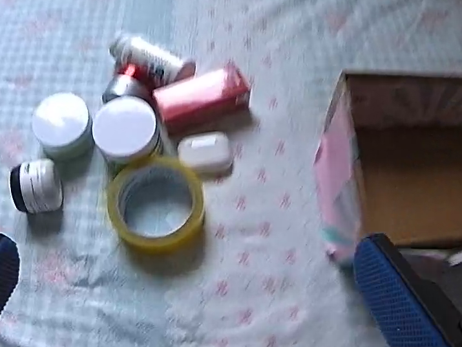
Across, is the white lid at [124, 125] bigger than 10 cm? No.
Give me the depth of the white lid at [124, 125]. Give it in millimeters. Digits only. 407
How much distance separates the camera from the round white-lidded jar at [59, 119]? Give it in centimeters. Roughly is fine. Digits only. 44
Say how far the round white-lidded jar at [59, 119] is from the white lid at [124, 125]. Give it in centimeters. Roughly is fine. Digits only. 9
